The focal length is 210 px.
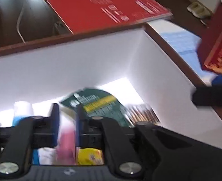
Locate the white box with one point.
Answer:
(45, 75)

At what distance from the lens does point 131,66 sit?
33.9cm

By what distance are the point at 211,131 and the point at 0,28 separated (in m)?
1.690

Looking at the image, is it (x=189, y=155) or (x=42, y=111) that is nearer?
(x=189, y=155)

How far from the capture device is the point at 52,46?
9.08 inches

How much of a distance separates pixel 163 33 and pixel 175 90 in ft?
0.851

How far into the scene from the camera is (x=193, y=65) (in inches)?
16.85

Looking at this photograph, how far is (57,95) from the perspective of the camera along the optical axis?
0.304m

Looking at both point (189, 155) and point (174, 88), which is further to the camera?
point (174, 88)

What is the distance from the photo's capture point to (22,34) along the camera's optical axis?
1.477 m

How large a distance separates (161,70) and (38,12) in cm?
171.0

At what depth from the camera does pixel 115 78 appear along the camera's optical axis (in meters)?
0.350

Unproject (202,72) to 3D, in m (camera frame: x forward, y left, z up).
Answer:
(0.421, -0.198, 0.030)

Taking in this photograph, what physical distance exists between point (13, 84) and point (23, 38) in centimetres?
138.2

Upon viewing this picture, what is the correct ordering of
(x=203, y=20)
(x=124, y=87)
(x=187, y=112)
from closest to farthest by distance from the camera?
(x=187, y=112), (x=124, y=87), (x=203, y=20)

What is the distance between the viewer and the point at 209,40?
1.323 ft

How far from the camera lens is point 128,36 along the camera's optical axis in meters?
0.282

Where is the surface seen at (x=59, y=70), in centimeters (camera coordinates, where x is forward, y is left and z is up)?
(26.6, 6.7, 2.5)
